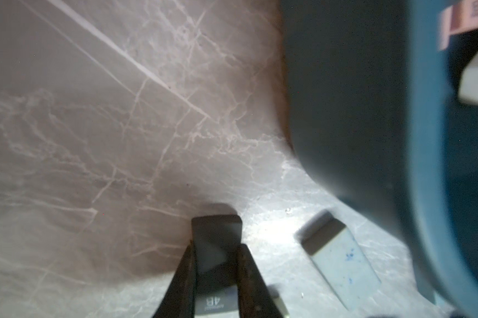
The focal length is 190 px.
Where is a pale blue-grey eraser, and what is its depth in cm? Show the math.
Pixel: (337, 262)
Edges: (319, 229), (367, 297)
Apparent span = √((367 - 319)² + (297 - 229)²) = 83 px
Physical span ≈ 4.5 cm
Distance = focal length · physical span / apparent span = 190 · 4.5 / 83 = 10.3 cm
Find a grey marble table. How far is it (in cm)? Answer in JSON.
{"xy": [73, 130], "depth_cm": 8.4}
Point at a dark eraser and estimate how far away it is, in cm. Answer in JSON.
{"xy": [213, 233], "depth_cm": 8.9}
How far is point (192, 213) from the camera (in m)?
0.096
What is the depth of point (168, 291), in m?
0.066
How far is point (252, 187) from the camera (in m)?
0.098
